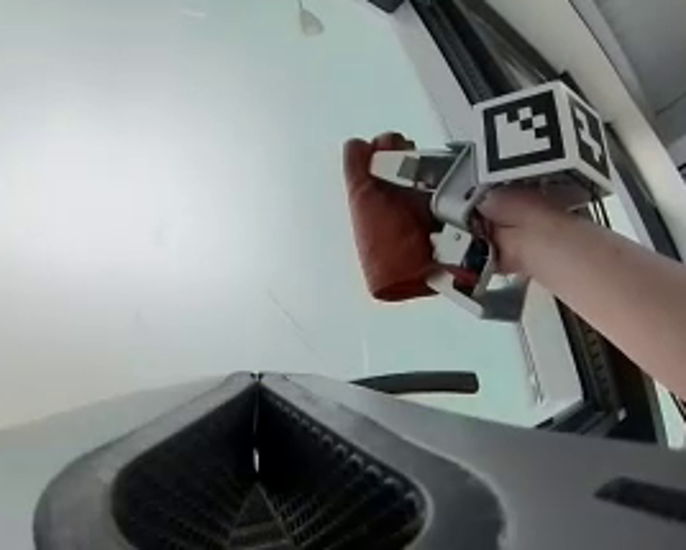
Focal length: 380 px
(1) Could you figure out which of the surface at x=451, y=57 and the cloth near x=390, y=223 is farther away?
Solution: The surface at x=451, y=57
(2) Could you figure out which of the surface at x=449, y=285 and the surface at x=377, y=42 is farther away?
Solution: The surface at x=377, y=42
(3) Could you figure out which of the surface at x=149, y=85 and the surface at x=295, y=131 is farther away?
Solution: The surface at x=295, y=131
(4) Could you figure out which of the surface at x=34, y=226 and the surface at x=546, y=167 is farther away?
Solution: The surface at x=546, y=167
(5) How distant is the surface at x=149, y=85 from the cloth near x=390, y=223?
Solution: Around 236mm
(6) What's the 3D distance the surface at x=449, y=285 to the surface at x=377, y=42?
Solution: Around 519mm
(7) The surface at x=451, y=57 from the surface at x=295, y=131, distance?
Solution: Around 425mm
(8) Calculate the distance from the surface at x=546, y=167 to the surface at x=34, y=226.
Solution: Around 309mm
